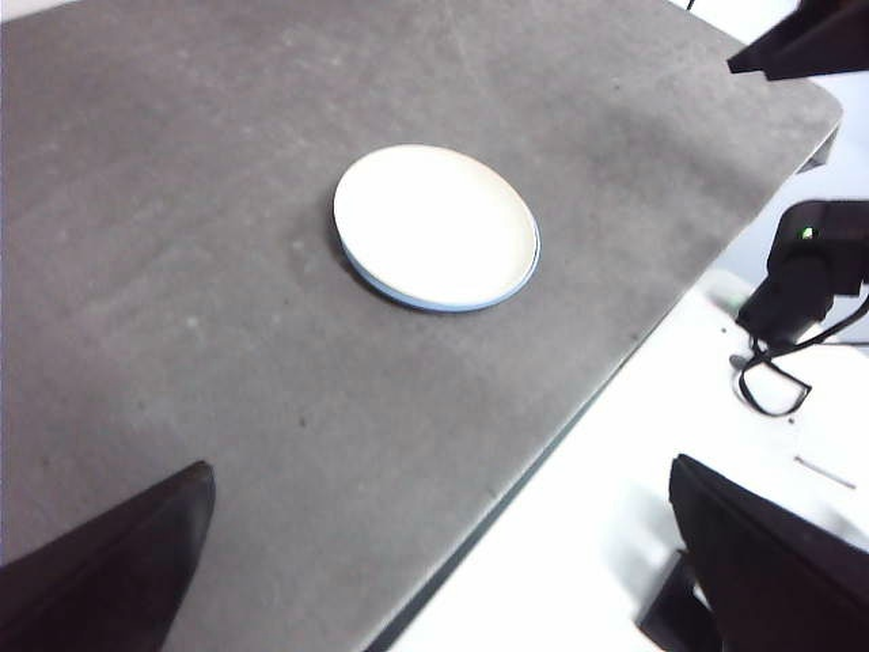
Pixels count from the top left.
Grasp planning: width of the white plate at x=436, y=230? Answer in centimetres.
About 20.4 cm.
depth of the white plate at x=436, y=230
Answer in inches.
24.2 in.
